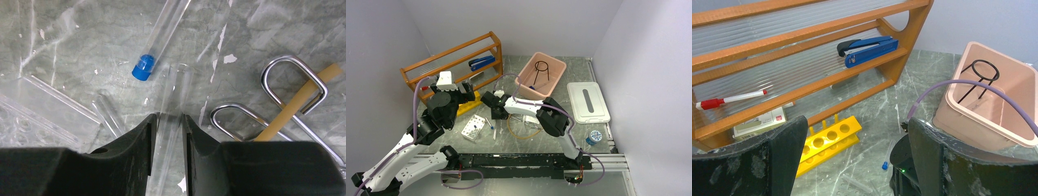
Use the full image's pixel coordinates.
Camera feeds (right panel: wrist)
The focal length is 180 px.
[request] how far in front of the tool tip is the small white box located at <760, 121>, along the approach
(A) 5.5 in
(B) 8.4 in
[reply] A
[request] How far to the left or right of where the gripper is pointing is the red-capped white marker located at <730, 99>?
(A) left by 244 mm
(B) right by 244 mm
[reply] A
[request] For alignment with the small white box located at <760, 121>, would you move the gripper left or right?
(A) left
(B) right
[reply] A
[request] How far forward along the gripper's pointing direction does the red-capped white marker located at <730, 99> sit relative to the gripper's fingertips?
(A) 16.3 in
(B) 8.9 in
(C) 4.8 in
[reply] C
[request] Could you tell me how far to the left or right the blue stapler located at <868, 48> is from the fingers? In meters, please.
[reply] Right by 0.013 m
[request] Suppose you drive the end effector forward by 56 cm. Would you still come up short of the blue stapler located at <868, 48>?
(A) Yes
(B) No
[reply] B
